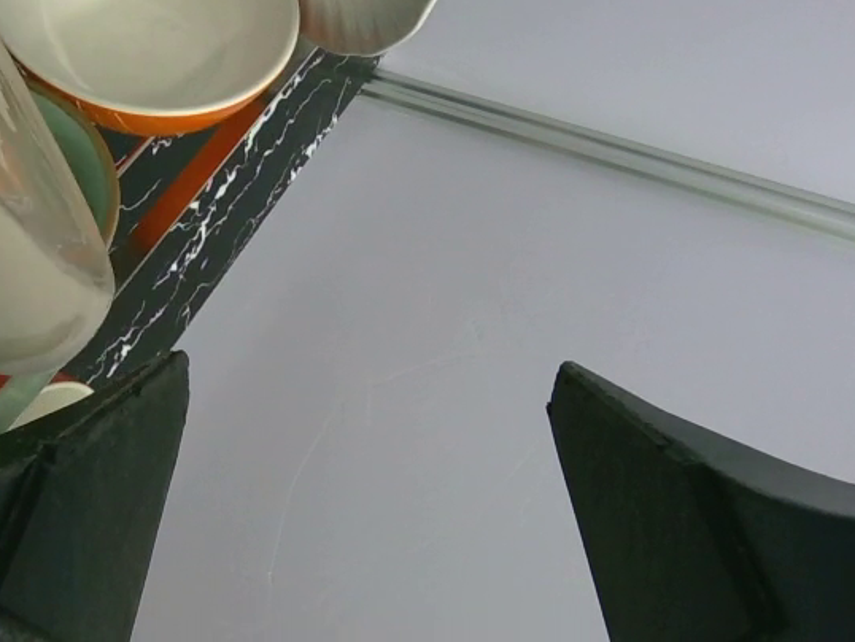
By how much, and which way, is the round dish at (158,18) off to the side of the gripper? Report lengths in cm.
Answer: left by 7.7 centimetres
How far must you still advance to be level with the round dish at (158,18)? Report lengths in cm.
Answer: roughly 14.2 centimetres
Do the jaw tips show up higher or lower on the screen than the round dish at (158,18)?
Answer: lower
